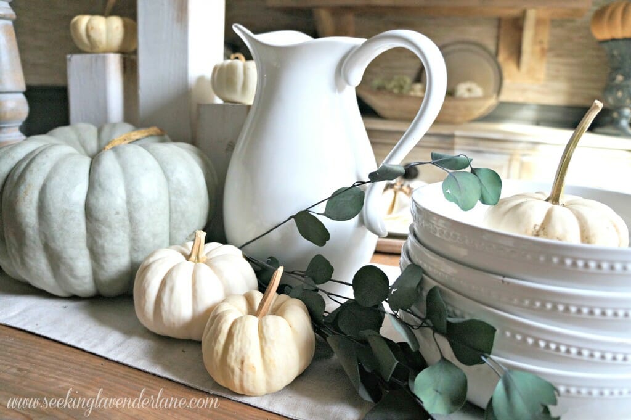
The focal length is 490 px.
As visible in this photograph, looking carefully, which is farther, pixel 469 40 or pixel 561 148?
pixel 469 40

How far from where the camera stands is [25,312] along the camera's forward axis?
0.58 m

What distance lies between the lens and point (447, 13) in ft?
7.07

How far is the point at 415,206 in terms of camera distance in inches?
18.1

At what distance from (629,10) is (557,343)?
6.29 feet

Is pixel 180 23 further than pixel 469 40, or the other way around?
pixel 469 40

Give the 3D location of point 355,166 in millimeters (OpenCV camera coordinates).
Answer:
(48, -53, 587)

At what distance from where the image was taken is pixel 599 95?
7.13ft

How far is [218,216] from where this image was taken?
0.79 metres

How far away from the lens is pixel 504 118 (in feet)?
7.57

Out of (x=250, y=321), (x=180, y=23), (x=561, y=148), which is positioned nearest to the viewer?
(x=250, y=321)

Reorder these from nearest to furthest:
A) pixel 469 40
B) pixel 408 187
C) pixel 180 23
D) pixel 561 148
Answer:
pixel 180 23, pixel 408 187, pixel 561 148, pixel 469 40

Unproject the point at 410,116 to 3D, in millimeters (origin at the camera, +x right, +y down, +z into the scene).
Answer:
(425, -418, 2182)

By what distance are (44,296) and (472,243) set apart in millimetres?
542

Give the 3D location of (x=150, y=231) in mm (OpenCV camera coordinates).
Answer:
(-211, 27, 619)

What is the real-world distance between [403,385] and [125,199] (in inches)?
15.6

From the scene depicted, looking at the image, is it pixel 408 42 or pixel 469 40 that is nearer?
pixel 408 42

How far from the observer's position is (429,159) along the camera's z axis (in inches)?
81.4

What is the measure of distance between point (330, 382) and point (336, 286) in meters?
0.16

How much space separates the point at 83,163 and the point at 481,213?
484 mm

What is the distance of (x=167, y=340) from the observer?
20.9 inches

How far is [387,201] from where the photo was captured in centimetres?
104

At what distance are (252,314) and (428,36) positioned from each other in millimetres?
2100
